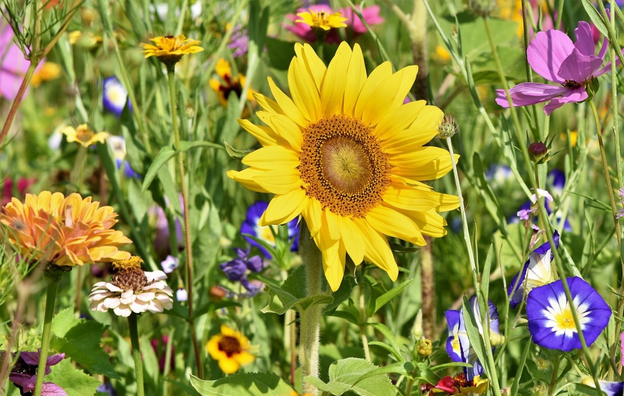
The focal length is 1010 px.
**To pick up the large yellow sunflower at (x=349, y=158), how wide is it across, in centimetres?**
13.0 centimetres.

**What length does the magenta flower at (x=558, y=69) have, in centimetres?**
6.2 centimetres.

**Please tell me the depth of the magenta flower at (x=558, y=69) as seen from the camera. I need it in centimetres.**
51.6 centimetres.

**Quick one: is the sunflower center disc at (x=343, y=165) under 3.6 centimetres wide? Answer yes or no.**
No.

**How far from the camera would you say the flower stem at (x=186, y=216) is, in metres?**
0.598 metres.

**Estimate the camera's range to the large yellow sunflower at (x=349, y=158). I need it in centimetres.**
53.4 centimetres.

